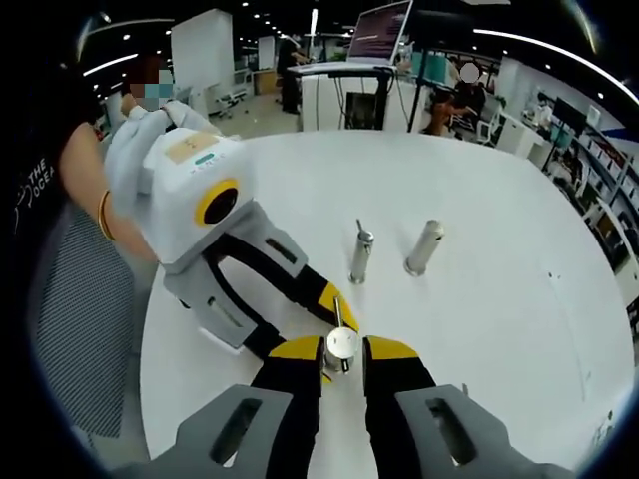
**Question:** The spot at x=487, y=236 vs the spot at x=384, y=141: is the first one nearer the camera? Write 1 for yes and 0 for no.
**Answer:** 1

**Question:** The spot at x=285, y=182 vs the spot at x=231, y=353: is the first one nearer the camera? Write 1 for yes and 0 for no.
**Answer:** 0

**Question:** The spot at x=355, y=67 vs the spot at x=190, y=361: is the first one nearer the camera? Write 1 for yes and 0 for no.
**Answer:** 0

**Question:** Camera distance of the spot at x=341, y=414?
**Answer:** 12.9 centimeters

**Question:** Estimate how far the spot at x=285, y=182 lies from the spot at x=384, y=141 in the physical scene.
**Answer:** 27.5 centimeters

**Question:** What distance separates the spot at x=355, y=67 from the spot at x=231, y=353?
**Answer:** 59.7 centimeters

